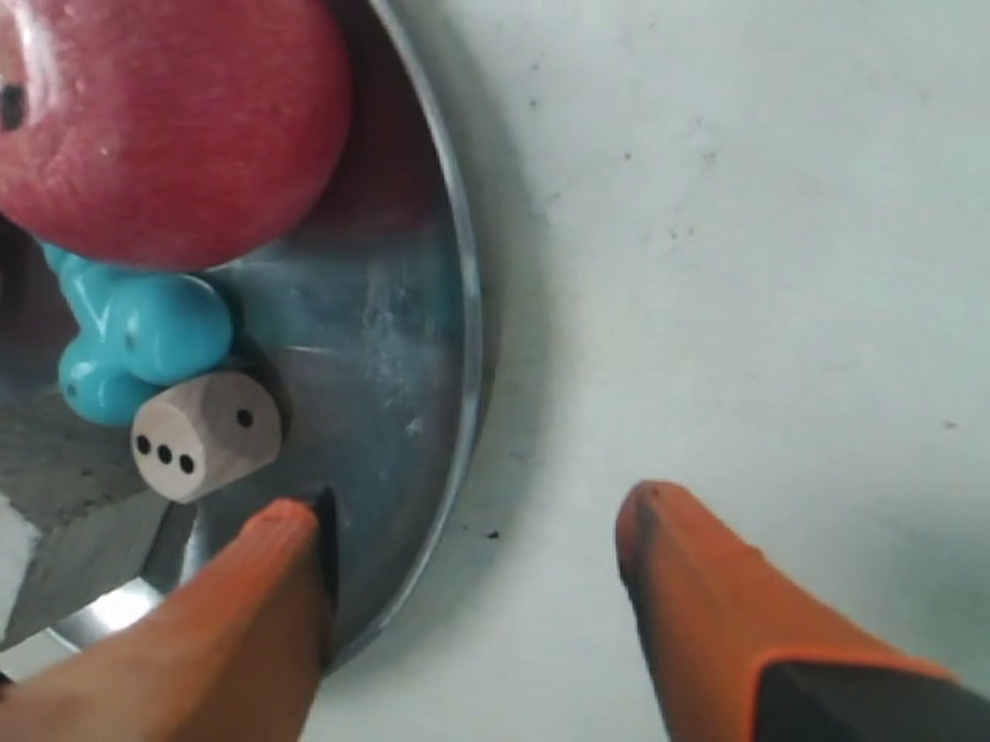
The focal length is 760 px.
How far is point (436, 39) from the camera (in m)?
0.188
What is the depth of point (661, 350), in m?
0.175
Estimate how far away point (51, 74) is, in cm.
13.2
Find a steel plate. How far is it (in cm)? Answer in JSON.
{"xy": [362, 305], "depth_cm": 19.6}
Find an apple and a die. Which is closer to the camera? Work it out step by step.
Apple: at (174, 130), depth ~ 13.8 cm
Die: at (208, 432), depth ~ 19.3 cm
Compare the depths: 13.8 < 19.3
Answer: apple
